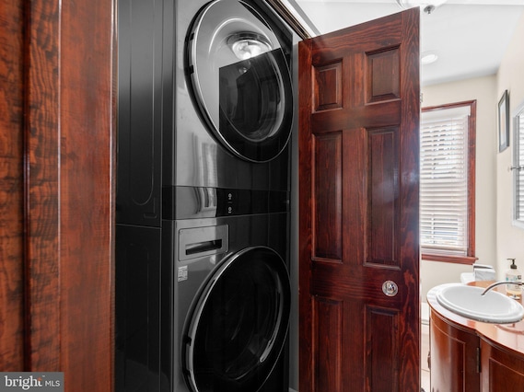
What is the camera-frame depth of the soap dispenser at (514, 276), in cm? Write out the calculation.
Opposite edges: (513, 258), (514, 298)
Real size parallel to the image plane ≈ 26.4 cm
Size in pixels = √((514 − 513)² + (298 − 258)²) = 40 px
Focal length ≈ 300 px
Distance = focal length × real size / size in pixels = 300 × 26.4 / 40 = 198.0 cm
